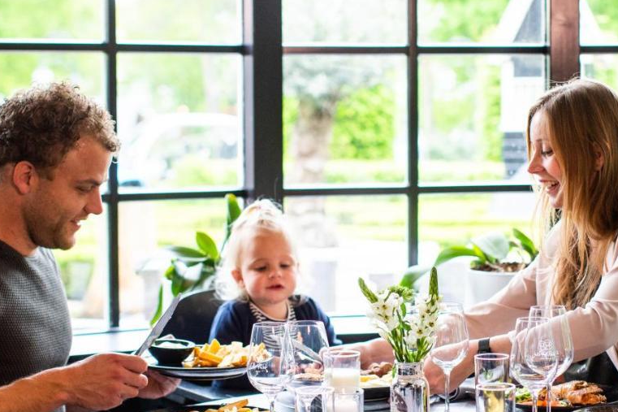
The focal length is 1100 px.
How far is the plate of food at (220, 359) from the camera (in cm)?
251.4
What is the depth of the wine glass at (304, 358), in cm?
200.2
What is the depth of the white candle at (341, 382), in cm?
213.9
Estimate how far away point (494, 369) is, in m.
1.975
